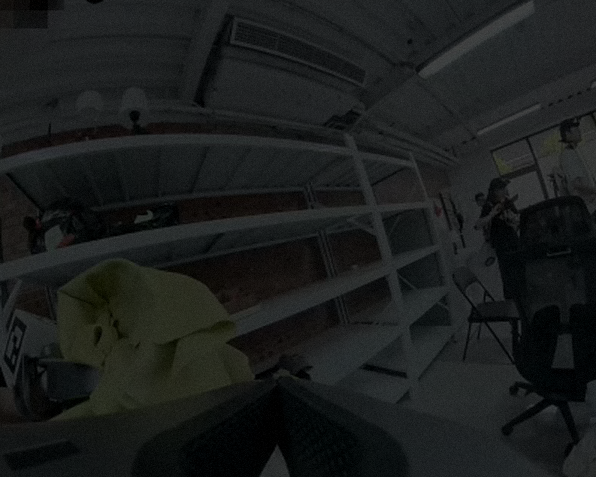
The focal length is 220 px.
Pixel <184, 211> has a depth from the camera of 1.42 m.
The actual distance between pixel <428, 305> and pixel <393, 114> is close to 2.68 m.
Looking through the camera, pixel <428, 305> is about 1.68 m away.
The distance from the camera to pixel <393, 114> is 3.00 m.
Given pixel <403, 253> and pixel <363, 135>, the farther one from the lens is pixel <363, 135>.
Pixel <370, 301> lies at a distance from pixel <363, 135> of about 1.89 m.
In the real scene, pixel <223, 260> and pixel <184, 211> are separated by 0.43 m, point to point.
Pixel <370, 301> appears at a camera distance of 2.25 m.
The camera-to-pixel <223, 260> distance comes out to 1.48 m.
